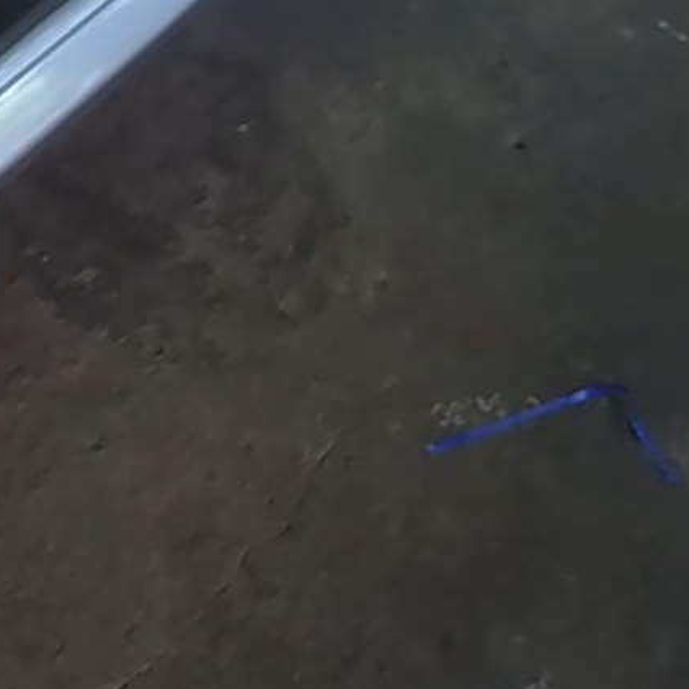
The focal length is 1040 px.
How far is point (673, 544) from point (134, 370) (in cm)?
39.2

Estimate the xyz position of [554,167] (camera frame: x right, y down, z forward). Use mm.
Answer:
(174, -151, 904)

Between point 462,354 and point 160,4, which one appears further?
point 462,354

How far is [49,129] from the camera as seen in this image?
0.436 m

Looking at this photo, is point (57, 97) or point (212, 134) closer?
point (57, 97)

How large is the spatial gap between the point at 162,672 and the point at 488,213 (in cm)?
45.0

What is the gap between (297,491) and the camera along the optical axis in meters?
0.726

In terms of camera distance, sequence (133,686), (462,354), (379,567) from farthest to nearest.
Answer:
1. (462,354)
2. (379,567)
3. (133,686)

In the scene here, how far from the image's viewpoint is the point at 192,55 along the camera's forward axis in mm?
905

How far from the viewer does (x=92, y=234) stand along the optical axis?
80.2 centimetres

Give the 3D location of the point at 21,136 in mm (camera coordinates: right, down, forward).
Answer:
(-136, -88, 425)

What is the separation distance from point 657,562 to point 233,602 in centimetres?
28.7

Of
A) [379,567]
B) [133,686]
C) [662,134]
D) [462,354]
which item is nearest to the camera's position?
[133,686]

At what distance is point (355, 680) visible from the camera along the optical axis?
0.670 metres

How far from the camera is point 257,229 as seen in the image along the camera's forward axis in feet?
2.713

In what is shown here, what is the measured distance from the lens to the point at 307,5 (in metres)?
0.961

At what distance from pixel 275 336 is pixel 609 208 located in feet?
1.013

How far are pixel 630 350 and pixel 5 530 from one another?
18.71 inches

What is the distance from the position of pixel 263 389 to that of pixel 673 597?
306mm

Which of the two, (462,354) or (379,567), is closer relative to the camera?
(379,567)

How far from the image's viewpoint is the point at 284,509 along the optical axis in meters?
0.718

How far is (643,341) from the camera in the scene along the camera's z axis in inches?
32.49

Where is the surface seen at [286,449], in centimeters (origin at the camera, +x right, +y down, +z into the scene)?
(-4.2, 7.3, 73.9)
